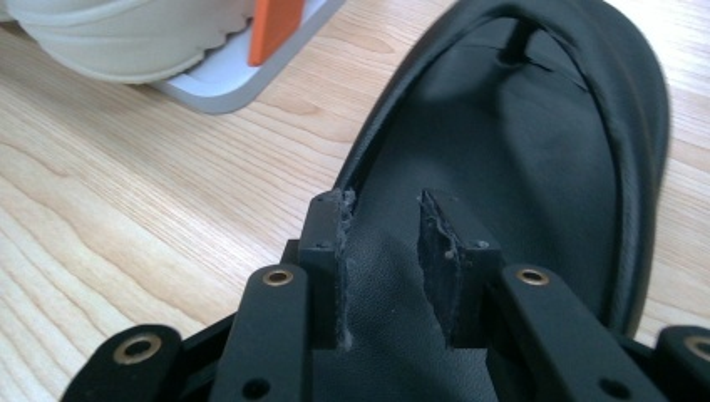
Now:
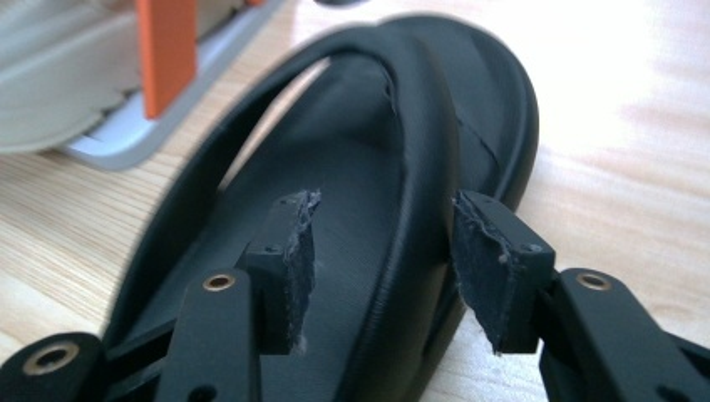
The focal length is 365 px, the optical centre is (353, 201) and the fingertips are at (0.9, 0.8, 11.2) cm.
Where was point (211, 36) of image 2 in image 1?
out of view
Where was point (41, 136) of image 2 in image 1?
[148, 69]
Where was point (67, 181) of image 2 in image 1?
[162, 118]
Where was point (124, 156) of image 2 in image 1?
[225, 101]
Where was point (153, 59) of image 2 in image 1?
[269, 3]
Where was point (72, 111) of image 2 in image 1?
[181, 47]
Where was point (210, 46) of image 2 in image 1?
out of view
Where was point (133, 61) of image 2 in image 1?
[241, 3]
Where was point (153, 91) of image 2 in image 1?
[262, 38]
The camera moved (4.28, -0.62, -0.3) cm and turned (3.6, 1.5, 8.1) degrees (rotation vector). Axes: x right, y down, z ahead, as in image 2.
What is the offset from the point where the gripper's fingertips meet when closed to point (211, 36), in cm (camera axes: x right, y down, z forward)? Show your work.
In image 1: out of view, so can't triangulate
Estimated depth ≈ 22.9 cm
Right of the camera ≈ -9.0 cm
Down from the camera ≈ -10.5 cm
From the fingertips = (right, down, depth) − fingertips = (-9.0, -10.5, 22.9) − (0.9, 0.8, 11.2) = (-9.9, -11.3, 11.7) cm
Is that point where the fingertips would close? no
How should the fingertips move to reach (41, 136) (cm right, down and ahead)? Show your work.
In image 1: (148, 69)
Lens distortion: small
With the camera's turn undone = (148, 69) rotated by (-3.6, -1.5, -8.1) degrees = (124, 123)
Parallax in x = 124 − 41 = 83 px
Pixels from centre = 124 − 353 = -229 px
Depth = (focal length × move right − pixels from centre × move ahead) ÷ parallax = (365 × 4.28 − (-229) × (-0.3)) ÷ 83 = (1562.2 − 68.7) ÷ 83 = 1493.5 ÷ 83 = 18.0 cm
Right of the camera ≈ -15.6 cm
Down from the camera ≈ -3.3 cm
From the fingertips = (right, down, depth) − fingertips = (-15.6, -3.3, 18.0) − (0.9, 0.8, 11.2) = (-16.5, -4.1, 6.8) cm
Is that point where the fingertips would close? no
